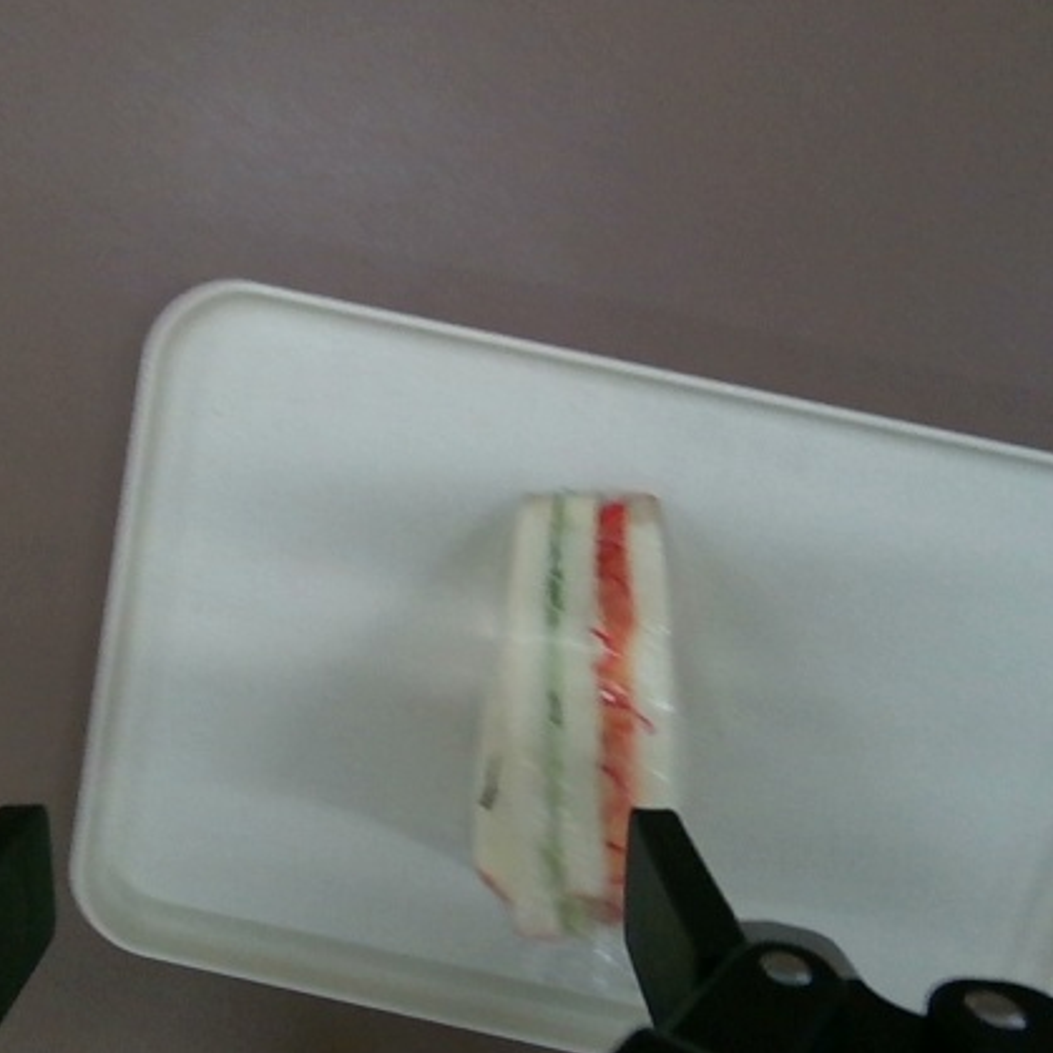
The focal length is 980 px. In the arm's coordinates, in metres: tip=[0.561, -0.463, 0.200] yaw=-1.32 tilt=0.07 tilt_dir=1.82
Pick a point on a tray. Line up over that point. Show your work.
Tray: pixel (941, 632)
Going straight down, the gripper lands at: (418, 562)
Offset right in the image ≈ 0.189 m
Offset up in the image ≈ -0.026 m
Image right, in the arm's axes = (cos(yaw), sin(yaw)) = (cos(-1.32), sin(-1.32)) = (0.248, -0.969)
Image up, in the arm's axes = (-sin(yaw), cos(yaw)) = (0.969, 0.248)
Move = offset right × image right + offset up × image up = 0.189 × (0.248, -0.969) + (-0.026) × (0.969, 0.248) = (0.022, -0.190) m
Target = tip + move = (0.561, -0.463) + (0.022, -0.190) = (0.583, -0.653) m
Length of the move = √(0.022² + (-0.190)²) = 0.191 m
Lined up before moving (within 0.02 m)? 0.191 ≥ 0.02, so no
